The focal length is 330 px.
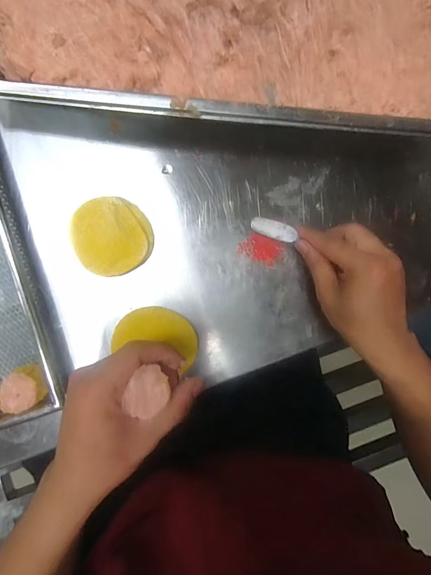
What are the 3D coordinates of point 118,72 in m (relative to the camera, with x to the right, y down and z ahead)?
(-0.088, -0.194, 0.275)

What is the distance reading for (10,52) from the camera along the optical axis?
10.33 inches

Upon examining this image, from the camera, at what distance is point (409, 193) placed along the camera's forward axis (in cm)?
38.6

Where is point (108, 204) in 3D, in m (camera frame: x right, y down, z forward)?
(-0.109, -0.085, 0.319)

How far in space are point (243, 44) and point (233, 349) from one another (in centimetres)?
32.4

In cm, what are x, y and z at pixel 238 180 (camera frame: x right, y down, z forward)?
(2.4, -11.9, 35.4)

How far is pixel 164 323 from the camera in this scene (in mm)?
328

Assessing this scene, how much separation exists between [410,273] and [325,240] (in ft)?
0.47

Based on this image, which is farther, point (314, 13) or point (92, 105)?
point (314, 13)

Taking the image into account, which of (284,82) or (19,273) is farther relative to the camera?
(284,82)

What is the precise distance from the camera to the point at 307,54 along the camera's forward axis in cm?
31.6

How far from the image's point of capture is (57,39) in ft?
0.85

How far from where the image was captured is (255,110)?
28.3 centimetres

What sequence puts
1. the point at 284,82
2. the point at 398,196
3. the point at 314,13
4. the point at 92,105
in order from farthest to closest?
the point at 398,196 → the point at 284,82 → the point at 314,13 → the point at 92,105

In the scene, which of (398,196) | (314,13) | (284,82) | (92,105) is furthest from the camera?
(398,196)

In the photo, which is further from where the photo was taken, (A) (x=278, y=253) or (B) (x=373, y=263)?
(A) (x=278, y=253)

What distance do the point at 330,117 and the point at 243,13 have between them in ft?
0.41

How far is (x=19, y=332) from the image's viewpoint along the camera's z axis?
0.32 meters

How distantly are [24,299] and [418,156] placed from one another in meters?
0.45

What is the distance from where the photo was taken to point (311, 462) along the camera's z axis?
46.9 cm

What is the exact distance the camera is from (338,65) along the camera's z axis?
1.062 ft

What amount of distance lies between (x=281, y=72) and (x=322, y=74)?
0.04m

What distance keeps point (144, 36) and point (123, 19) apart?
21 millimetres
